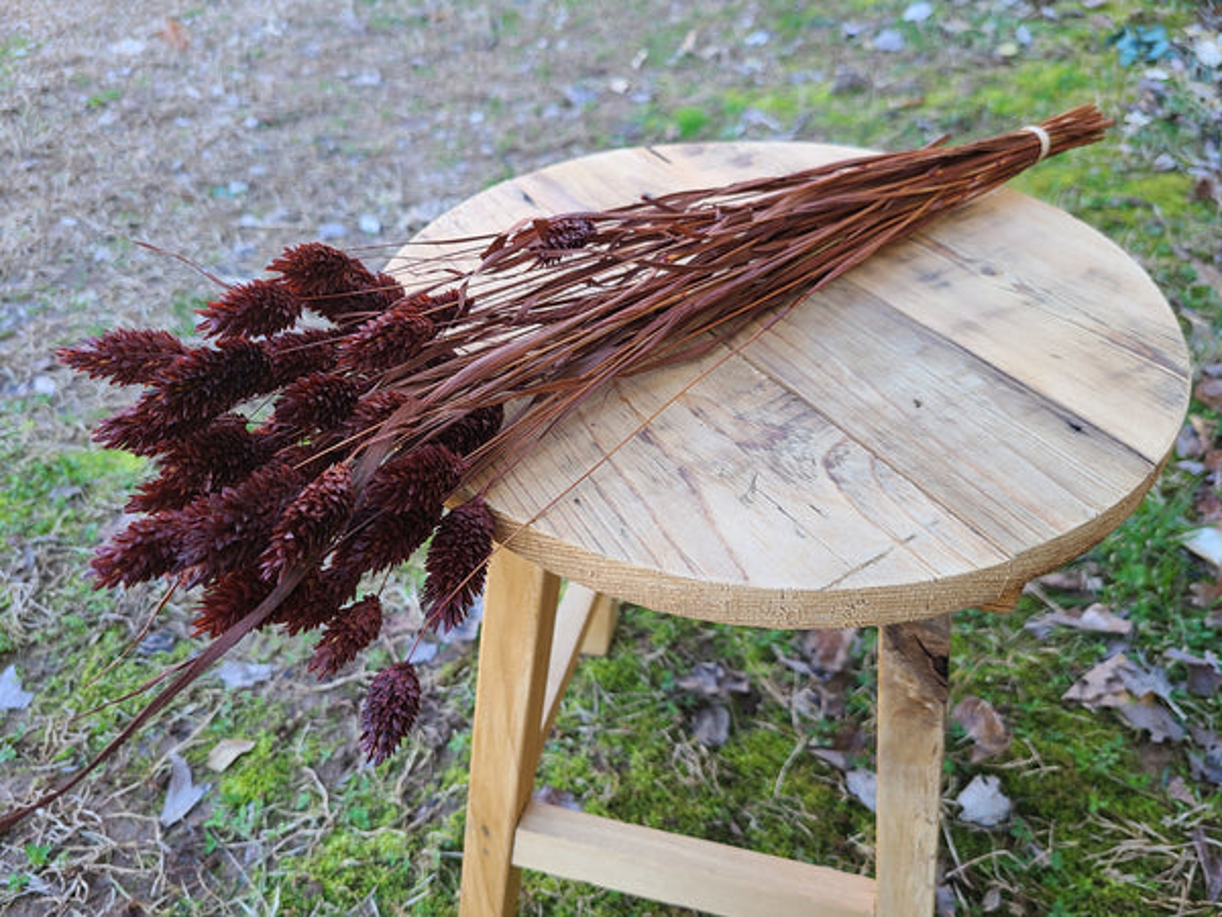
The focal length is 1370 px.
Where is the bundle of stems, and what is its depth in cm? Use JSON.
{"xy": [687, 272], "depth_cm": 56.1}
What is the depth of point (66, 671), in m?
0.84
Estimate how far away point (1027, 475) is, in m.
0.51
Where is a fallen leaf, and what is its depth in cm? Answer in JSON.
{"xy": [1082, 620], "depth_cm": 87.2}
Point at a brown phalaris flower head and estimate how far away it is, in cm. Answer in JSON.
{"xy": [202, 463], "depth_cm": 46.6}
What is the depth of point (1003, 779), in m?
0.79
